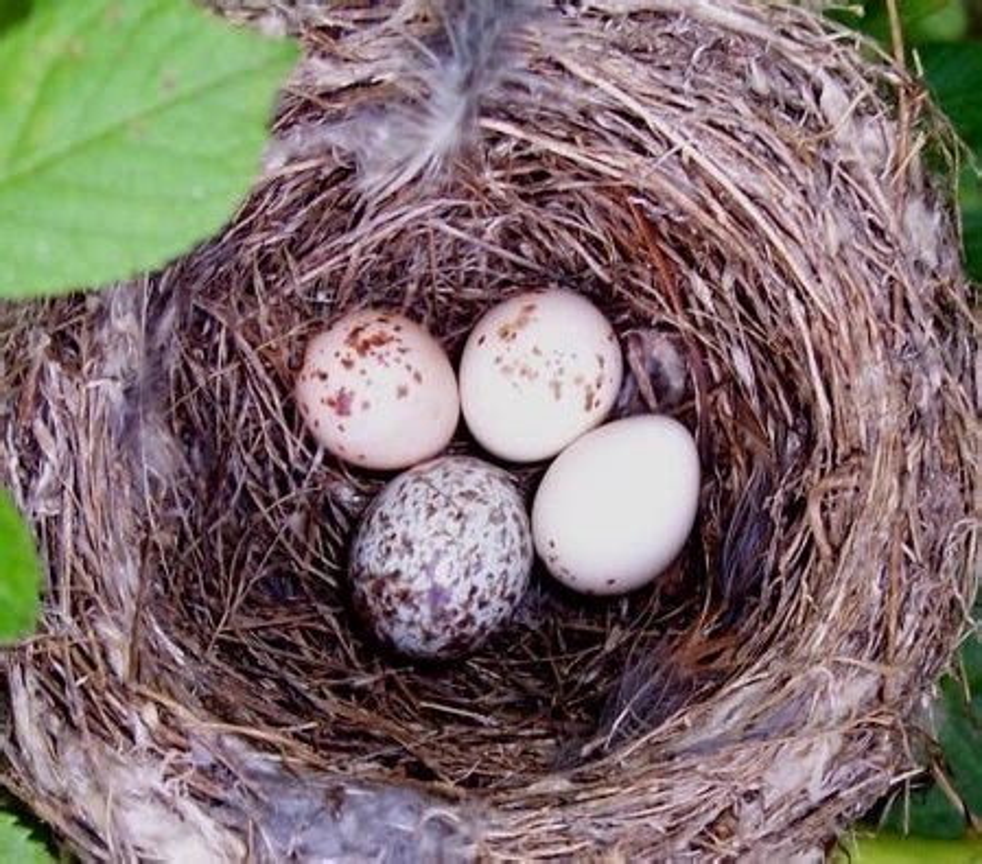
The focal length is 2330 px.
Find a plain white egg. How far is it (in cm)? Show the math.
Location: (617, 506)
Edges: (558, 578), (681, 425)
Size in the image = √((681 − 558)² + (578 − 425)²) = 196 px
Real size ≈ 1.9 cm
Distance from the camera = focal length × real size / size in the image = 2330 × 1.9 / 196 = 22.6 cm
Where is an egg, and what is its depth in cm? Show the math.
Location: (442, 558)
Edges: (396, 650), (488, 464)
Size in the image = √((488 − 396)² + (650 − 464)²) = 208 px
Real size ≈ 2.0 cm
Distance from the camera = focal length × real size / size in the image = 2330 × 2.0 / 208 = 22.4 cm
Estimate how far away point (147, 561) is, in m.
0.212
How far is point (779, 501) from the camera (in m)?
0.219
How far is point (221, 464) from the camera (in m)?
0.228
